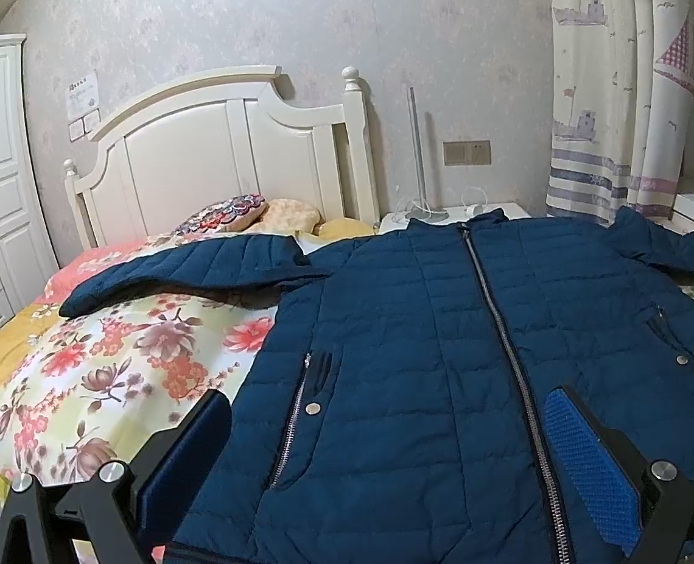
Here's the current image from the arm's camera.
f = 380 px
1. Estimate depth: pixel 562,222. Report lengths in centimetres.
56.0 centimetres
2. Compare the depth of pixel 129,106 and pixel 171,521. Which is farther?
Pixel 129,106
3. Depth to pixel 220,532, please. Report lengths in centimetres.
19.7 centimetres
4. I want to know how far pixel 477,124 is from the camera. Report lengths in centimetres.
120.4 centimetres
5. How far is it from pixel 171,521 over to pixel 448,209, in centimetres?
134.7 centimetres
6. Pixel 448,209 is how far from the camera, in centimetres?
131.1 centimetres
